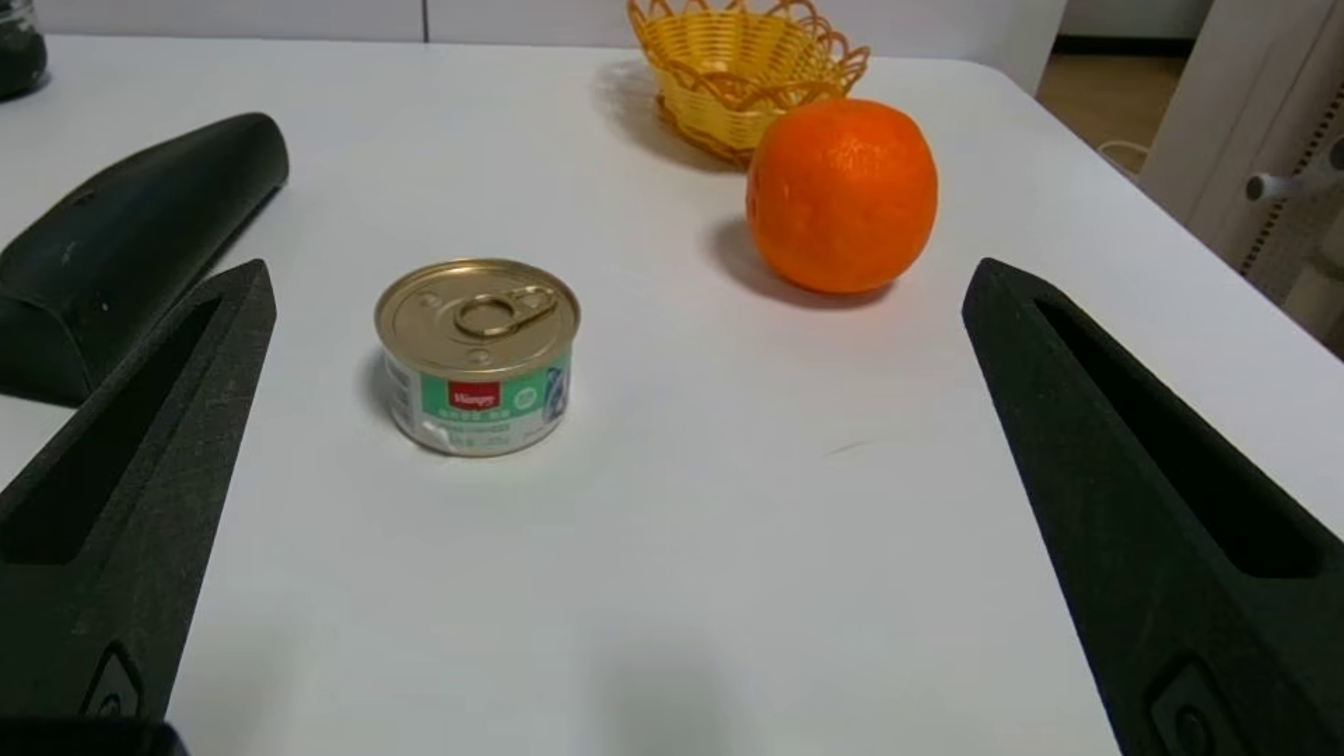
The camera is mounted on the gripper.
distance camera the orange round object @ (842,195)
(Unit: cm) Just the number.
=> 34
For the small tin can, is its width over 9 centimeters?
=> no
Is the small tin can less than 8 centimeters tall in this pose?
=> yes
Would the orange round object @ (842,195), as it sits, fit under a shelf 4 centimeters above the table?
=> no
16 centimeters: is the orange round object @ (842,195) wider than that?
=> no
